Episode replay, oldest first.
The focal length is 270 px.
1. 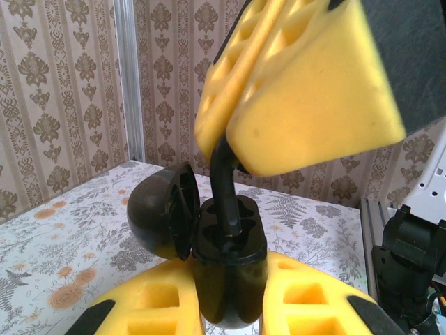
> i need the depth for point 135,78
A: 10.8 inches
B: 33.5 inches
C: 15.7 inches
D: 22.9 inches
B
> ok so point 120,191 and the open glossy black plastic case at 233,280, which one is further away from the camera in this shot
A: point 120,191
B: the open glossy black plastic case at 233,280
A
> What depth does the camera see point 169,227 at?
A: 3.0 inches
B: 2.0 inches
A
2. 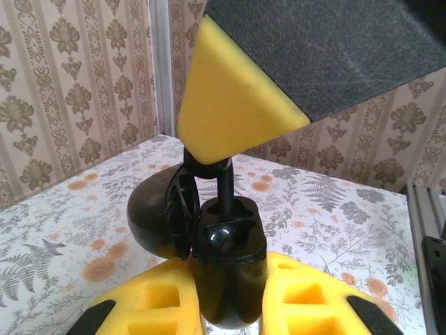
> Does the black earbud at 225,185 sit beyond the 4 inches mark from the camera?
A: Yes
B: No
B
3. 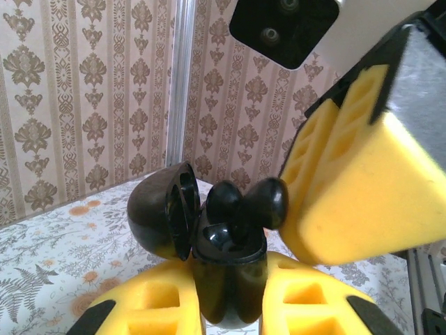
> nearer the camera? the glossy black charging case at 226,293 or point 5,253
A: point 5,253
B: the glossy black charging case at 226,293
B
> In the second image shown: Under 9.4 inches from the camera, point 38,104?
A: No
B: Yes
A
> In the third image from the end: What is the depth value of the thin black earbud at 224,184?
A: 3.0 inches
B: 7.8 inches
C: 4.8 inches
A
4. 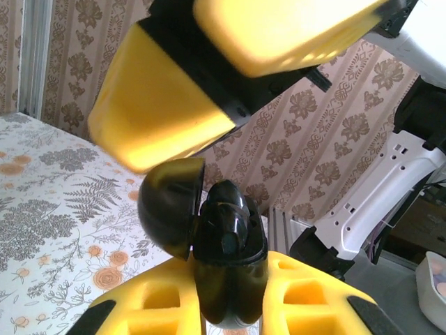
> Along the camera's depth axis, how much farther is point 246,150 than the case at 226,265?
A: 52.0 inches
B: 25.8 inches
B
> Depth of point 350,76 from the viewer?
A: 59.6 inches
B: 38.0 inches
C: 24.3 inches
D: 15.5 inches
C
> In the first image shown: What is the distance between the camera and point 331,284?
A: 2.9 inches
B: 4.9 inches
A
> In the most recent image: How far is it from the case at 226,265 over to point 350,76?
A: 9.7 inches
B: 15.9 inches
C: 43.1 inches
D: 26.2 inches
D
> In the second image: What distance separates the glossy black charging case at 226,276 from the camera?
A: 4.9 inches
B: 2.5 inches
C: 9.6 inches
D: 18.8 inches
B
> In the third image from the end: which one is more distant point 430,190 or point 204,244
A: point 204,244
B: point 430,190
B
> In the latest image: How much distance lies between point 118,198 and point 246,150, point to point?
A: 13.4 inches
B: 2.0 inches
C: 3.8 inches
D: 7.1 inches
A
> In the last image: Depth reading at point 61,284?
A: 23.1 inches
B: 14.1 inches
B
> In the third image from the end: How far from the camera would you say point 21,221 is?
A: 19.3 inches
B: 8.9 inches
A
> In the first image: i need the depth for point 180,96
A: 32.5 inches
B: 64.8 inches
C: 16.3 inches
A
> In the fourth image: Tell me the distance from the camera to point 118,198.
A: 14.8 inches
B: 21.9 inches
B
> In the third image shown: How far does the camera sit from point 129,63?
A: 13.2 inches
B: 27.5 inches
B
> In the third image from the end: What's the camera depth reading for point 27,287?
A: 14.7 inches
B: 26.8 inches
A
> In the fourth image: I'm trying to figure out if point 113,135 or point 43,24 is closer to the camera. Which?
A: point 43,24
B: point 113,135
B
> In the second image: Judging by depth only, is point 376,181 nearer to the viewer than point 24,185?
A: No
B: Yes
A
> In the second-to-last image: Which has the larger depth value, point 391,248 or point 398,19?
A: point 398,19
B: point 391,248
A
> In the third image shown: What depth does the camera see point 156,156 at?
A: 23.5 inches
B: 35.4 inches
B
